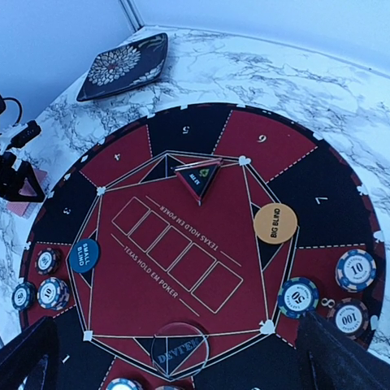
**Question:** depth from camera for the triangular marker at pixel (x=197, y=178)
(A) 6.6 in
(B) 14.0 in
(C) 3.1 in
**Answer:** (B) 14.0 in

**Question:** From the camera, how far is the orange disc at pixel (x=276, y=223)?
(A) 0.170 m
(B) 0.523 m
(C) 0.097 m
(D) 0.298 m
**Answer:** (D) 0.298 m

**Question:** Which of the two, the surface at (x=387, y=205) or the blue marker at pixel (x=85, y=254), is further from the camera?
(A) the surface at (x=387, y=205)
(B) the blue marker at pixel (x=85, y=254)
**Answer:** (B) the blue marker at pixel (x=85, y=254)

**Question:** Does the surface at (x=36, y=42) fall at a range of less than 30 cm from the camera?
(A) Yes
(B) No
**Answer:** (B) No

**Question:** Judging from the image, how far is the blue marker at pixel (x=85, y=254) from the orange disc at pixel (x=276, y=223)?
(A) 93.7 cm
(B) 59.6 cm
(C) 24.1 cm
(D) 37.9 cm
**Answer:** (C) 24.1 cm

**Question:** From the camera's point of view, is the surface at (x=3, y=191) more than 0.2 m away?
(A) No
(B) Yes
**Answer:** (B) Yes

